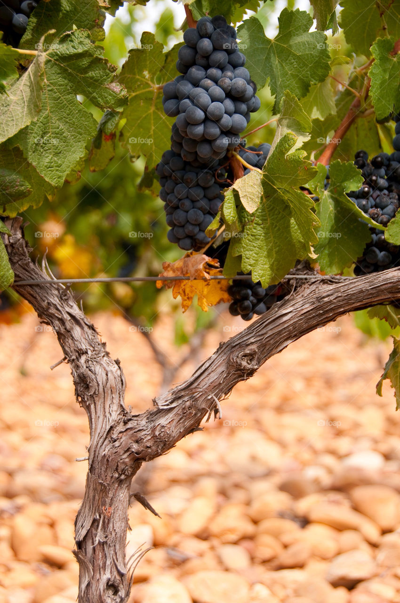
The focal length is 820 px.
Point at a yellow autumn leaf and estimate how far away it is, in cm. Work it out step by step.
Position in the image: (196, 281)
Opposite edges: (163, 266), (230, 297)
Span in pixels = √((230 - 163)² + (297 - 266)²) = 74 px
Actual span ≈ 7.9 cm
Depth = focal length · actual span / span in pixels = 820 · 7.9 / 74 = 87.5 cm
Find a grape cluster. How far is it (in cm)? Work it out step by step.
Position in the image: (210, 93)
Opposite edges: (204, 163), (215, 17)
Span in pixels = √((215 - 204)² + (163 - 17)²) = 146 px
Actual span ≈ 14.1 cm
Depth = focal length · actual span / span in pixels = 820 · 14.1 / 146 = 79.2 cm
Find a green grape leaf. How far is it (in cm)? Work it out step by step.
Position in the image: (66, 108)
Opposite edges: (45, 178), (88, 34)
Span in pixels = √((88 - 45)² + (178 - 34)²) = 150 px
Actual span ≈ 14.4 cm
Depth = focal length · actual span / span in pixels = 820 · 14.4 / 150 = 78.7 cm
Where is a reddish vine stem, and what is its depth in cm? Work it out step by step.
Position in the image: (342, 129)
Opposite edges: (322, 163), (370, 81)
Span in pixels = √((370 - 322)² + (163 - 81)²) = 95 px
Actual span ≈ 11.0 cm
Depth = focal length · actual span / span in pixels = 820 · 11.0 / 95 = 94.9 cm
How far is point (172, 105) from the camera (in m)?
0.807
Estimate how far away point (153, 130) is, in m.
0.948
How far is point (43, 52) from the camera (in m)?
0.760
